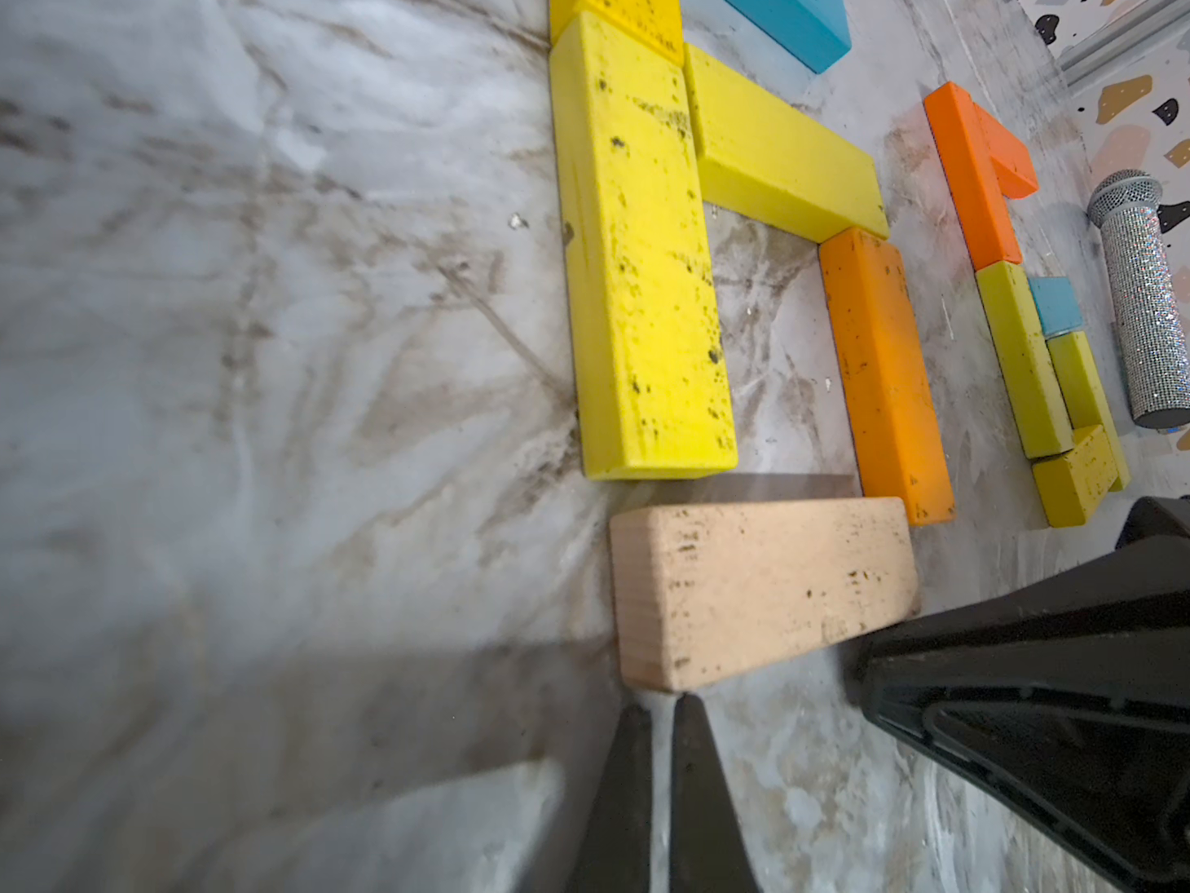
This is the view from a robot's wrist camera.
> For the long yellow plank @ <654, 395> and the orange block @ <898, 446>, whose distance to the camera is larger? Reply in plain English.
Depth comparison of the long yellow plank @ <654, 395> and the orange block @ <898, 446>: the farther is the orange block.
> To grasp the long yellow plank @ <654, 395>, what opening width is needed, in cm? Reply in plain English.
The breadth of the long yellow plank @ <654, 395> is about 3.1 centimetres.
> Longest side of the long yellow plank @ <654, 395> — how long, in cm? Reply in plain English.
Measured end to end, the long yellow plank @ <654, 395> is approximately 9.0 centimetres.
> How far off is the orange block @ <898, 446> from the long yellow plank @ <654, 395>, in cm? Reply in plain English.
The real-world distance between the long yellow plank @ <654, 395> and the orange block @ <898, 446> is approximately 9.2 centimetres.
